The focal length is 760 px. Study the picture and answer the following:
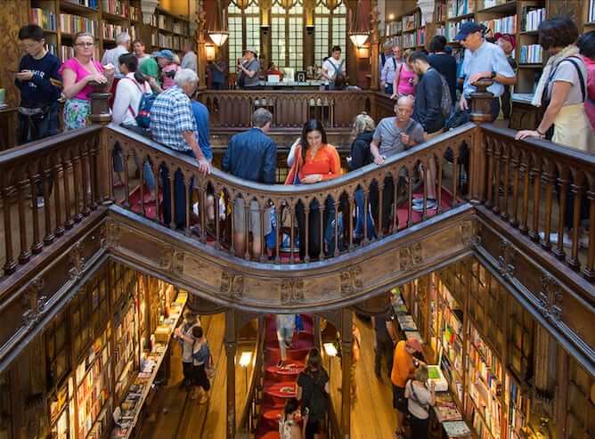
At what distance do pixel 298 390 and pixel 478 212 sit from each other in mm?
3233

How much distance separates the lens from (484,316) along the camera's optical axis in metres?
6.35

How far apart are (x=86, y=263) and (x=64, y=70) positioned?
1.38 meters

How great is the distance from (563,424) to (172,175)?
8.91 feet

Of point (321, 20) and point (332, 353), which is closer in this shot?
point (332, 353)

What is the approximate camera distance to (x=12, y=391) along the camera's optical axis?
13.9ft

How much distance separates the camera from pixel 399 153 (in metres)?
4.71

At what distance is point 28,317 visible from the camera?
3.21 m

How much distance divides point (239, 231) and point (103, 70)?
151cm

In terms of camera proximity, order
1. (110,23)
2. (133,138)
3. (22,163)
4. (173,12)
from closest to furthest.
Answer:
(22,163)
(133,138)
(110,23)
(173,12)

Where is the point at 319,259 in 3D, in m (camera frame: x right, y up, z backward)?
(0.15, -0.27, -5.06)

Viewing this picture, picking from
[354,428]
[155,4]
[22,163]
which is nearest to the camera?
[22,163]

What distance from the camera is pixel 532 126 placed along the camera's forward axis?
7.32m

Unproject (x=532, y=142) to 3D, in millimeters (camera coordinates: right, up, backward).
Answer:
(1107, 365, -3564)

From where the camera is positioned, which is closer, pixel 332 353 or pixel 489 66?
pixel 489 66

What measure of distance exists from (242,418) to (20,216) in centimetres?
469

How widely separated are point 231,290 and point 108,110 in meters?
1.38

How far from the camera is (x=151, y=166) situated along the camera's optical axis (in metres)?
4.66

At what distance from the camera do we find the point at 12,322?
3.04 m

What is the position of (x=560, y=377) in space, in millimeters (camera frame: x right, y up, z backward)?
(1530, -916, -4395)

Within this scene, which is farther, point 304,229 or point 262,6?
point 262,6

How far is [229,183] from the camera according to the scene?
15.4 feet

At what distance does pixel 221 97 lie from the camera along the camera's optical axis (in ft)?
35.4
